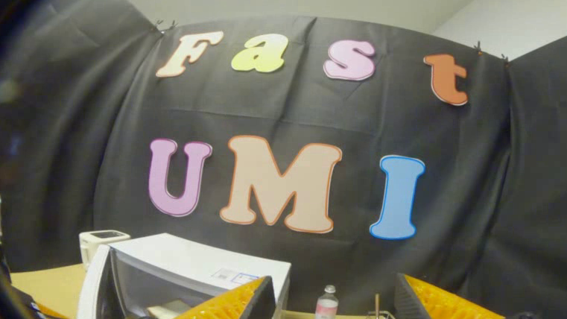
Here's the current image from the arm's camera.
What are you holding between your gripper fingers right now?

Nothing, the gripper is open

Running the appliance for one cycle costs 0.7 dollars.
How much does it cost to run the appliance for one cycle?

0.7 dollars

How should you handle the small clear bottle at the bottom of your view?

Grip it gently and keep it upright

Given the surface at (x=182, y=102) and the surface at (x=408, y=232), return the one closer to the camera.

the surface at (x=408, y=232)

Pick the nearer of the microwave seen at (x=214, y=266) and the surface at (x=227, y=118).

the microwave seen at (x=214, y=266)

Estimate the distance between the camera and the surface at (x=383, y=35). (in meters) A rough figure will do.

about 0.83 metres

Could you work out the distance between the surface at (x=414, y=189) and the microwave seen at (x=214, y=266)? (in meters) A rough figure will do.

about 0.65 metres

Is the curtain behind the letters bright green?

No, it's black

